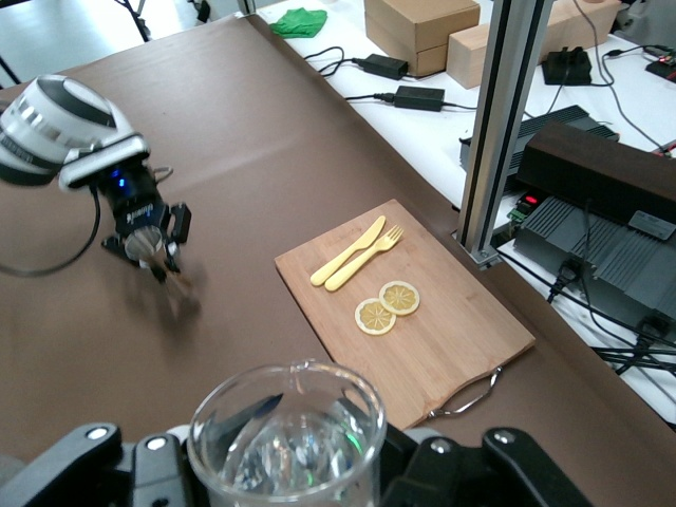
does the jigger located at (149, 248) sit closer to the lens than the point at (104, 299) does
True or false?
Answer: True.
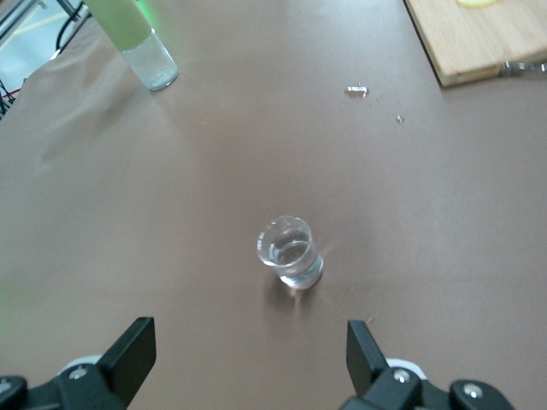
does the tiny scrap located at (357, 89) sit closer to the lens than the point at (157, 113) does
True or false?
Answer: True.
